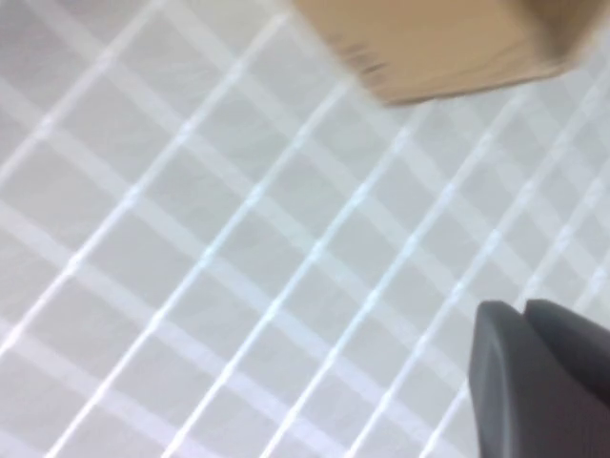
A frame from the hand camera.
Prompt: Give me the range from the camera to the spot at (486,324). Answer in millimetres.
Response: About 110 mm.

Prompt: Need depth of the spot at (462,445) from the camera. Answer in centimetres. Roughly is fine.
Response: About 32 cm.

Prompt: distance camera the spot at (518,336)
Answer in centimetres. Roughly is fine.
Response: About 9 cm.

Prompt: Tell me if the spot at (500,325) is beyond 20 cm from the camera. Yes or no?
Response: No.

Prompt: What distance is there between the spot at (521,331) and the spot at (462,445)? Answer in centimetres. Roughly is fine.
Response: About 26 cm.

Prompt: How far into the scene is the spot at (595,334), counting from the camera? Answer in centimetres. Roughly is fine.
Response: About 9 cm.

